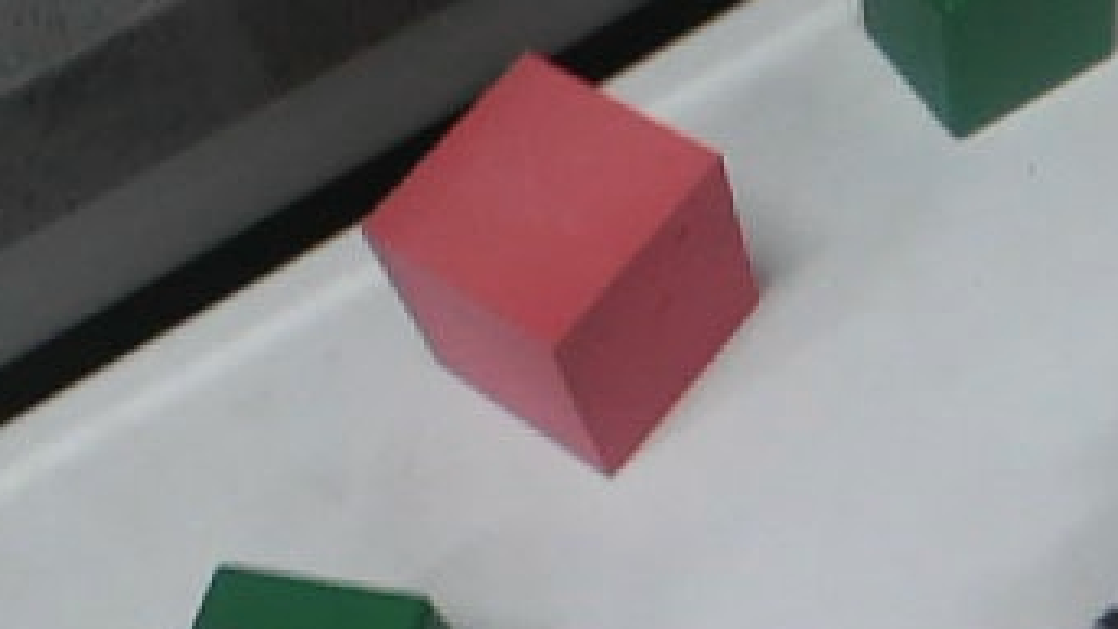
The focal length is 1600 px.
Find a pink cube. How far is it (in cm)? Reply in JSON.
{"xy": [565, 262], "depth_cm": 33.7}
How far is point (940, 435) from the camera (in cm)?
36.8
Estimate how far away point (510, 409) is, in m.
0.387
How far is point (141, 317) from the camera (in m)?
0.424
